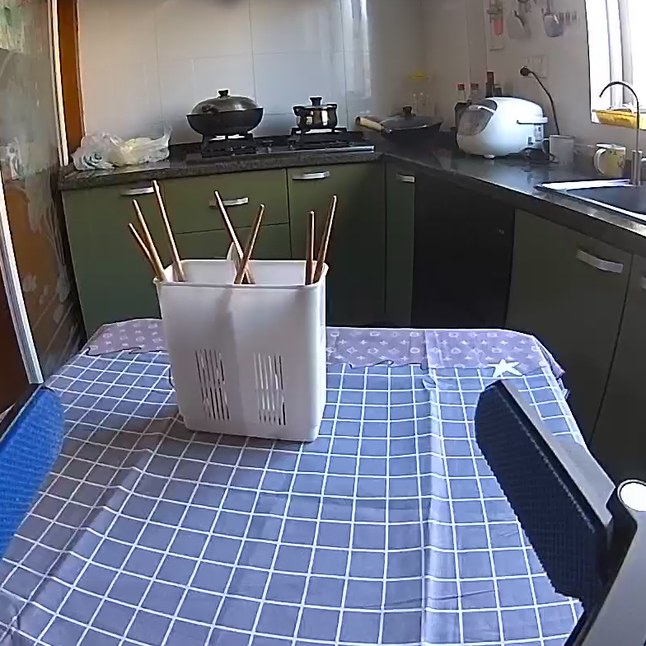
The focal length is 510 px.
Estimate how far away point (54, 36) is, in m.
1.874
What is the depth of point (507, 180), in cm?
124.2
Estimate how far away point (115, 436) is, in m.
0.472
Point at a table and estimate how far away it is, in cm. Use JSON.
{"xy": [351, 573], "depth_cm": 29.7}
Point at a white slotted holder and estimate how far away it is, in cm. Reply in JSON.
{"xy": [241, 350], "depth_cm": 42.9}
